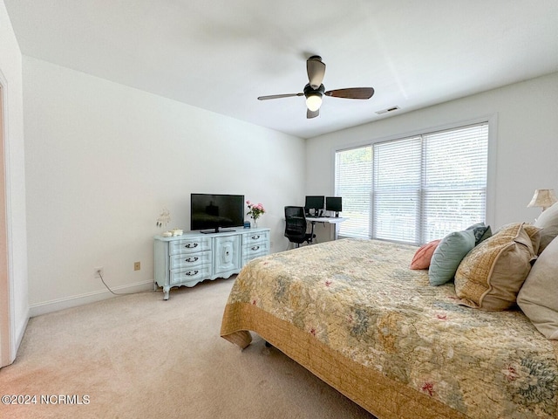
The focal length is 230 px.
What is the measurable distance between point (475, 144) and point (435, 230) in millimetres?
1300

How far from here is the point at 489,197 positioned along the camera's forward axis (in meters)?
3.00

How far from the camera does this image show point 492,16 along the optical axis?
1.77 m

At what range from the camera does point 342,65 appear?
2.42m

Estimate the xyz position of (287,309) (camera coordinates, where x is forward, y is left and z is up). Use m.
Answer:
(1.45, -0.05, -0.63)

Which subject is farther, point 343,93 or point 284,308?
point 343,93

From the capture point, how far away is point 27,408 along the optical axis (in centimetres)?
129

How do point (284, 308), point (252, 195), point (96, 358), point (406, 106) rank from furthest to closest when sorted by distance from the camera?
1. point (252, 195)
2. point (406, 106)
3. point (96, 358)
4. point (284, 308)

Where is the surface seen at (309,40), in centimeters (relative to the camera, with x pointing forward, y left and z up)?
(204, -27, 151)

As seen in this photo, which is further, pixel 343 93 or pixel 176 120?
pixel 176 120

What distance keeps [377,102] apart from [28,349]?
4.58 meters

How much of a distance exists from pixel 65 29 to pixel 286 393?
3304 millimetres

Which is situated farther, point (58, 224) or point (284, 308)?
point (58, 224)

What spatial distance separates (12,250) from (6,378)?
85cm

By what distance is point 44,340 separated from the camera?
1909 millimetres

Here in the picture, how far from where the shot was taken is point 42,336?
77.6 inches

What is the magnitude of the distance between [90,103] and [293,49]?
237 centimetres

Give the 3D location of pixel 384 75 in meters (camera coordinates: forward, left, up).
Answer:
(2.62, -1.22, 1.54)

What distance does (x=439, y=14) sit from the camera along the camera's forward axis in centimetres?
176

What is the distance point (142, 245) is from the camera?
302 cm

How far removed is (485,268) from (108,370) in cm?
239

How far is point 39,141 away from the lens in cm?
234

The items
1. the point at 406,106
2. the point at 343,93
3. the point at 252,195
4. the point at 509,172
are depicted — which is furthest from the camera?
the point at 252,195
